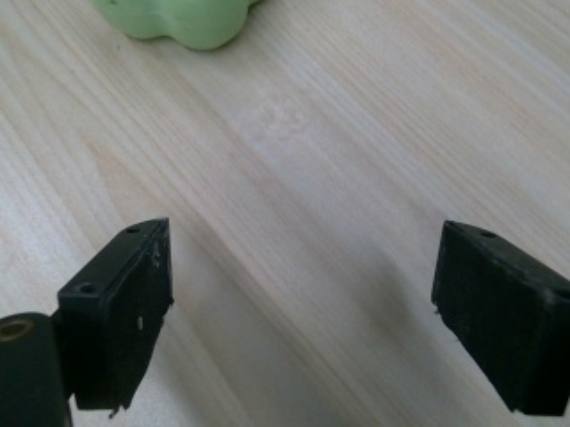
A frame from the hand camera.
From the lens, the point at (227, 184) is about 124 mm away.
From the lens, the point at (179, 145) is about 126 mm away.
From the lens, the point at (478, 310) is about 82 mm away.
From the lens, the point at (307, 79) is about 134 mm away.
